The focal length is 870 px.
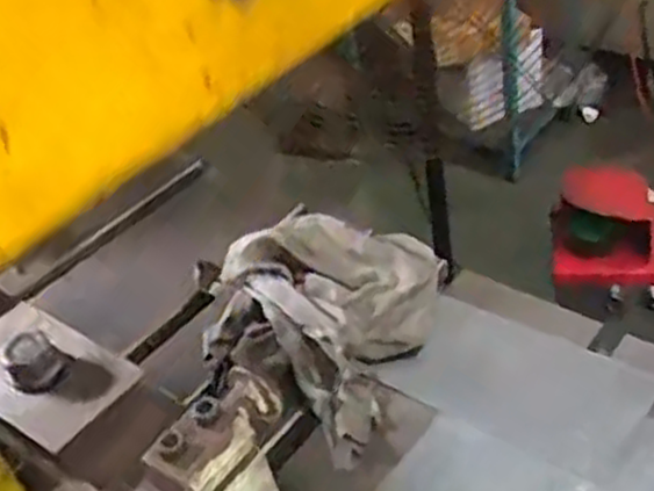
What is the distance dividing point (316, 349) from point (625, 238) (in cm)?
58.3

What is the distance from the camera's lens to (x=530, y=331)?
2.693 feet

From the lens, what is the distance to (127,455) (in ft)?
2.092

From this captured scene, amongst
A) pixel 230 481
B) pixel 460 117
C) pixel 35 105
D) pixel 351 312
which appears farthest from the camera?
pixel 460 117

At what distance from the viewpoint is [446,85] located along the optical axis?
8.221ft

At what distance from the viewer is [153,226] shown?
3.470 feet

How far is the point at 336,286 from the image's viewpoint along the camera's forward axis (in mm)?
871

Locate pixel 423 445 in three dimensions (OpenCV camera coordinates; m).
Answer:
(0.083, 0.169, 0.756)

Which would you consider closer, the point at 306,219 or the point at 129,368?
the point at 129,368

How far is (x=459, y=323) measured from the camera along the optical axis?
83.8cm

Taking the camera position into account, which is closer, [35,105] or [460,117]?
[35,105]

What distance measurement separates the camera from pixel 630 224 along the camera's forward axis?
3.857 feet

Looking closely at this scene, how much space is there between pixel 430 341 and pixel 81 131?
0.588m

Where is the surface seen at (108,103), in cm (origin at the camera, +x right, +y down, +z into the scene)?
(-6.7, -4.4, 27.7)

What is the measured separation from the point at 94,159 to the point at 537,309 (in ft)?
2.069

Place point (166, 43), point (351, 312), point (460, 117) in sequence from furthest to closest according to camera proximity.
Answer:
1. point (460, 117)
2. point (351, 312)
3. point (166, 43)

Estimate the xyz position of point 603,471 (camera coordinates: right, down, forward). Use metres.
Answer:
(0.221, 0.181, 0.696)

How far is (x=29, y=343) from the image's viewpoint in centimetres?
67.6

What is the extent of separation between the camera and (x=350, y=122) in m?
2.892

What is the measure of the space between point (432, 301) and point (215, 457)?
0.325 metres

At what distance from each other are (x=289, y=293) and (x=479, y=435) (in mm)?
218

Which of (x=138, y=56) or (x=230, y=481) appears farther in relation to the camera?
(x=230, y=481)

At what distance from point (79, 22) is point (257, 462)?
41.7 centimetres
